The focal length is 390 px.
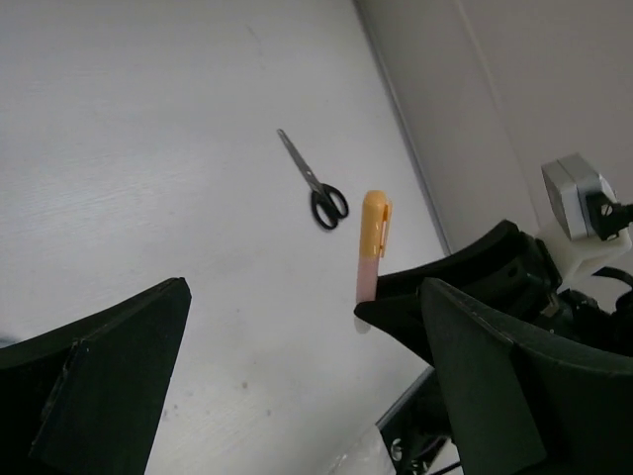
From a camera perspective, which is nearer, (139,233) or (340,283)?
(139,233)

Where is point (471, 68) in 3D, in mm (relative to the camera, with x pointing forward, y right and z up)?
(686, 272, 311)

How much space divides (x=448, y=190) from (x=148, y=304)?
748 millimetres

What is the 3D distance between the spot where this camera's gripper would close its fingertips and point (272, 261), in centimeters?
34.1

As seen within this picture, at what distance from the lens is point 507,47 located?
2.096 ft

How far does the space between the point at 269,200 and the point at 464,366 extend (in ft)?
1.36

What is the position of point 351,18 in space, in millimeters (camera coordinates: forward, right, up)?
(689, 58, 403)

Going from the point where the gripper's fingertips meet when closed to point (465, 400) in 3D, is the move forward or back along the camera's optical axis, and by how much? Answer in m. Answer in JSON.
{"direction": "back", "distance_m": 0.043}

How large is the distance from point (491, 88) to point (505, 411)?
0.72 m

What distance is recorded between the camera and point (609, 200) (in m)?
0.21

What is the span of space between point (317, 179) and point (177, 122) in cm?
20.5

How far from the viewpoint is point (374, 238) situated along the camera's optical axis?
0.26m

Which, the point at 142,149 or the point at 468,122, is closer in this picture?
the point at 142,149

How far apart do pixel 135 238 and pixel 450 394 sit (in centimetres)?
35.3

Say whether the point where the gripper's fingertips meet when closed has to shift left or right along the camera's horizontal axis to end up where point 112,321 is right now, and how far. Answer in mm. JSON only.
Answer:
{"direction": "left", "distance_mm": 47}

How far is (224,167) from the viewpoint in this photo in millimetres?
466

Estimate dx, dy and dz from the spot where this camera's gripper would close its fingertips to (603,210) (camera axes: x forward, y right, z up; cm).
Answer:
(6.3, 16.4, 3.4)

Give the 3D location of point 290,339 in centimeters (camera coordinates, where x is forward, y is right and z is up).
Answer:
(48.3, -3.6, -12.1)

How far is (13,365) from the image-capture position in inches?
2.67

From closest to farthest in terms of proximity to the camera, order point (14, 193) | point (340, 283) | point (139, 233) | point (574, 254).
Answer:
point (574, 254) < point (14, 193) < point (139, 233) < point (340, 283)

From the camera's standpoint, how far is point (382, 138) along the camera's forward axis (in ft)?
2.24

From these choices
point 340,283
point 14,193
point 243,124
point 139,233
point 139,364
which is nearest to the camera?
point 139,364

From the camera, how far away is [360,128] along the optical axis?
647 mm

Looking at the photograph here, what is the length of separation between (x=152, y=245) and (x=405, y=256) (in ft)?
1.36

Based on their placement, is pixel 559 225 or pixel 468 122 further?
pixel 468 122

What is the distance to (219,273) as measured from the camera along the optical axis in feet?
1.43

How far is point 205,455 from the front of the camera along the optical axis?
39.2 cm
